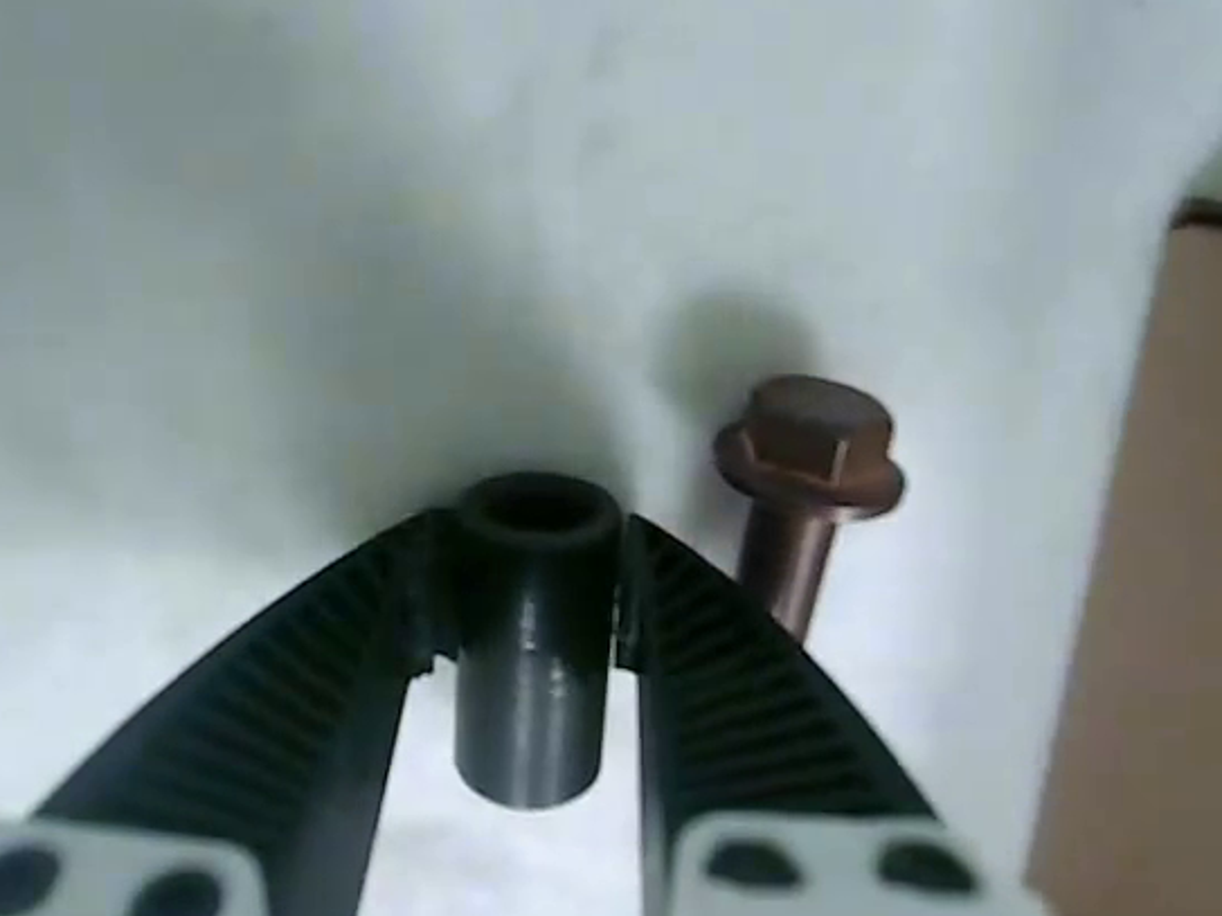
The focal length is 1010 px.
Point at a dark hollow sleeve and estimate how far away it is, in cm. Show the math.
Pixel: (536, 678)
Opposite edges: (537, 809), (541, 474)
Apparent span = sqrt((541 - 537)^2 + (809 - 474)^2) = 335 px
Actual span ≈ 4.6 cm
Depth = focal length * actual span / apparent span = 1010 * 4.6 / 335 = 13.9 cm
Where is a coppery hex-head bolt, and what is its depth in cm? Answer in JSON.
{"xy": [811, 485], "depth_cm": 12.0}
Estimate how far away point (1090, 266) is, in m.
0.135
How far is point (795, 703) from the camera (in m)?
0.098
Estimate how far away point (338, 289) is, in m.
0.129
